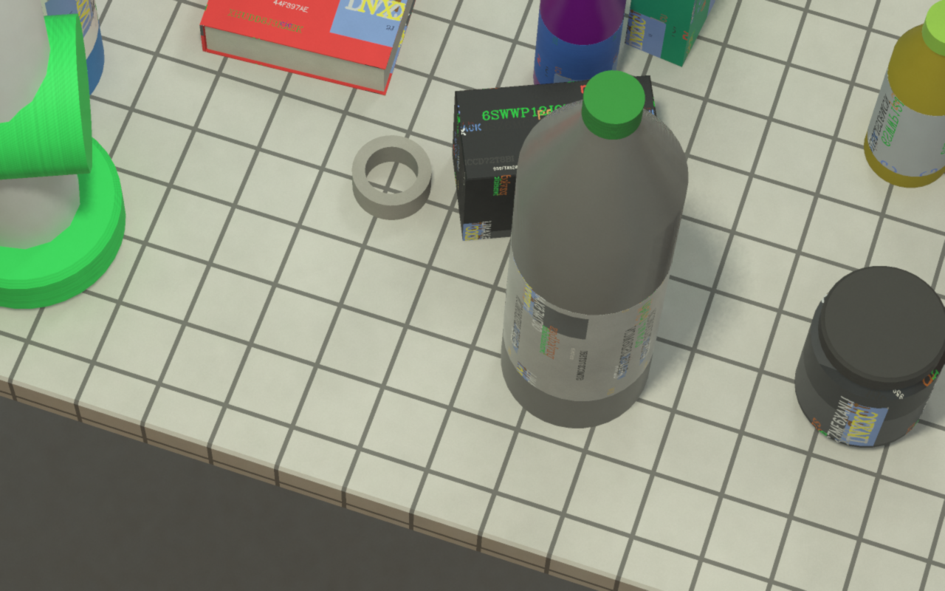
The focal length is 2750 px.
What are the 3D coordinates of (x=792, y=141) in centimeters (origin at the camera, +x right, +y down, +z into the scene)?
(19.6, -9.4, 168.5)

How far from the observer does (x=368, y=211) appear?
165.5 centimetres

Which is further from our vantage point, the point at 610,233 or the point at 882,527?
the point at 882,527

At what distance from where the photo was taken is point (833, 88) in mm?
1702

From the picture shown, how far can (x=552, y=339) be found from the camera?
149.9cm

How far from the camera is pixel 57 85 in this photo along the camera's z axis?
4.822 ft

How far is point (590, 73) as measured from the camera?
5.403 ft

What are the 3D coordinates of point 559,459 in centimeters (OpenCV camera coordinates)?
(5.1, 9.5, 159.1)

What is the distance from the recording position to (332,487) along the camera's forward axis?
5.188ft

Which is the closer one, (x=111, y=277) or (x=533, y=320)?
(x=533, y=320)

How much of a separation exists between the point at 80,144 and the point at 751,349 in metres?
0.417

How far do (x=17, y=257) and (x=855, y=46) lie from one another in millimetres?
534

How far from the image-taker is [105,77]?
169.2 centimetres

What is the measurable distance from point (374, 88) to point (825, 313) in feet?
1.090

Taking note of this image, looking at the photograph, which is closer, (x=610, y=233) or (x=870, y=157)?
(x=610, y=233)

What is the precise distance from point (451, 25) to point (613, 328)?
314mm

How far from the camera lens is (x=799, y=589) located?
1.560 metres
